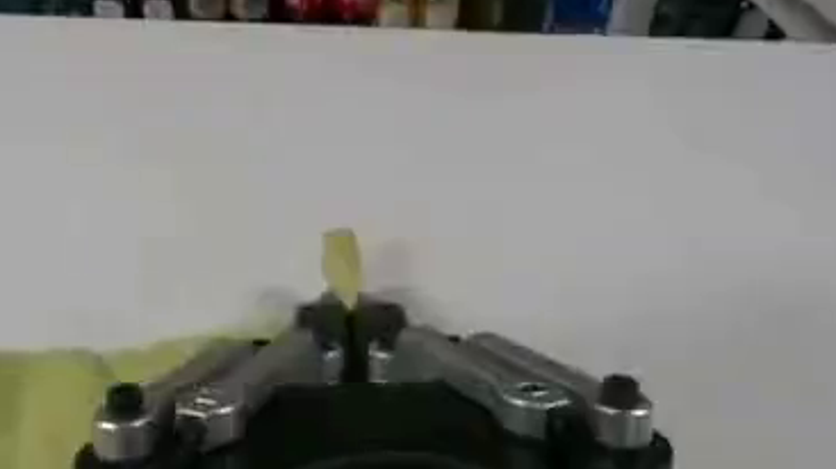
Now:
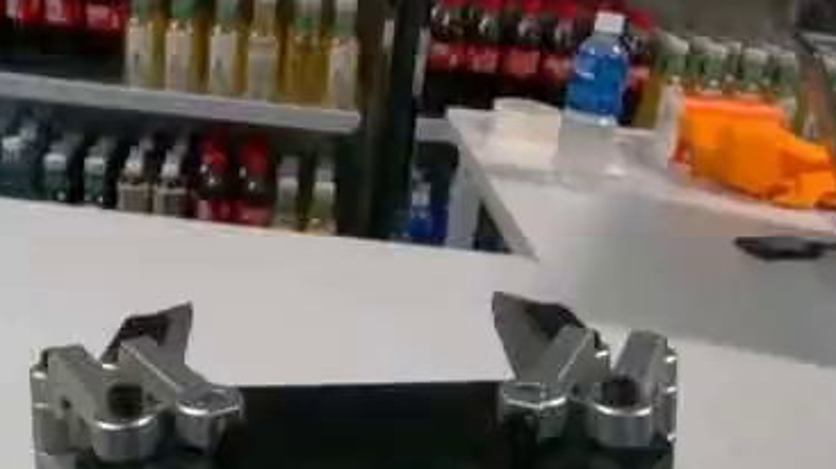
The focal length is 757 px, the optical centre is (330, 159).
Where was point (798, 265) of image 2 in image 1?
out of view
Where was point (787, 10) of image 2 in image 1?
out of view
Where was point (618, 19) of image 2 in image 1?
out of view
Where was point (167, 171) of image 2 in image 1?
out of view
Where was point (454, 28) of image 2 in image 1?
out of view
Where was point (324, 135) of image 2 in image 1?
out of view
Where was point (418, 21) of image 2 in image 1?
out of view
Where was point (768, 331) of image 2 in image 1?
out of view
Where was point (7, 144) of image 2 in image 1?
out of view
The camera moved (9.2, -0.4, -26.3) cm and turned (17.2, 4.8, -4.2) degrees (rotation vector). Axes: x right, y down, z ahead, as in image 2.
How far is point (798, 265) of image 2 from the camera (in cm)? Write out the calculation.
Match in image 1: out of view, so can't triangulate
Depth ~ 75.3 cm
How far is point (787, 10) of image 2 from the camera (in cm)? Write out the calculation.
Match in image 1: out of view, so can't triangulate
Depth ~ 169.6 cm
